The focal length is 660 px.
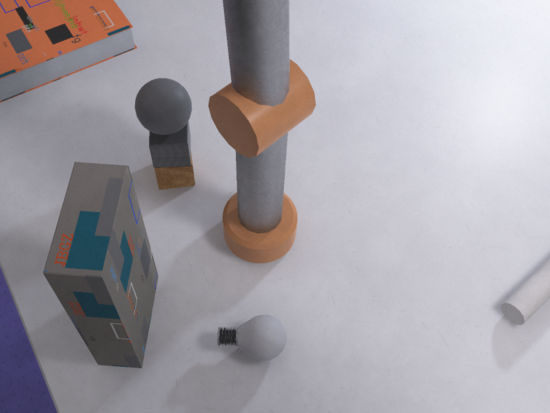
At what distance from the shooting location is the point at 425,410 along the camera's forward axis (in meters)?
0.553

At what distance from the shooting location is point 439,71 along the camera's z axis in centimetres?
76.3

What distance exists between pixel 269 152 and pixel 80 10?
0.382 m

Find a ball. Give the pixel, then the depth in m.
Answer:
[163,106], 0.570 m

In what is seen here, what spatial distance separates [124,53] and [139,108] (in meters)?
0.215

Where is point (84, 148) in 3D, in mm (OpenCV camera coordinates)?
(-200, -61, 689)

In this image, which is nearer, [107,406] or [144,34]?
[107,406]

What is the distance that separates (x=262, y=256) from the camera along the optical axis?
607 millimetres

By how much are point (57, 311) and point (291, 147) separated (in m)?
0.286

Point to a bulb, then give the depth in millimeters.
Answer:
[257,337], 545 millimeters

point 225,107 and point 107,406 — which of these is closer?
point 225,107

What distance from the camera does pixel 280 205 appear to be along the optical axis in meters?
0.579

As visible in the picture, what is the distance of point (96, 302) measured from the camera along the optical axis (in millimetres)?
450

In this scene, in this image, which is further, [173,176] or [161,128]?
[173,176]

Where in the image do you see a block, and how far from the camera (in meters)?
[171, 148], 0.610 meters

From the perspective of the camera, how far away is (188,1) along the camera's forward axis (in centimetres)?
81.5

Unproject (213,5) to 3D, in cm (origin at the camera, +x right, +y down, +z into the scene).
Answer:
(-7.7, -24.9, 81.2)

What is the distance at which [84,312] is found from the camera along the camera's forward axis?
467 millimetres

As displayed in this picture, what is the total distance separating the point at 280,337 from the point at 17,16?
481mm

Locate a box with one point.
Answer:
[104,264]

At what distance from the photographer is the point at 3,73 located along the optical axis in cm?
69.8
